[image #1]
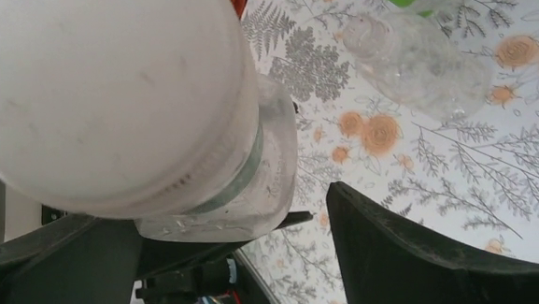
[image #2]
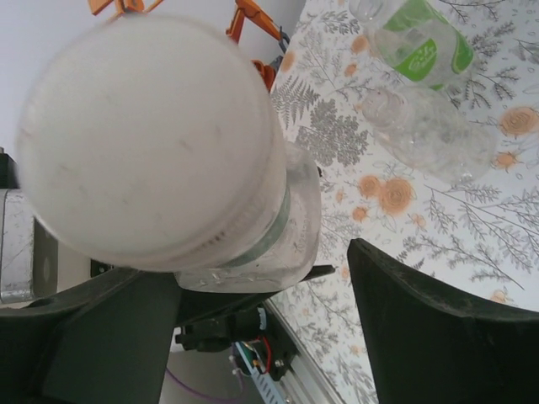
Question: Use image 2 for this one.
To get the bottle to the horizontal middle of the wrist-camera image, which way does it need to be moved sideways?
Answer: left

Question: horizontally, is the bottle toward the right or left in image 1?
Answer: right

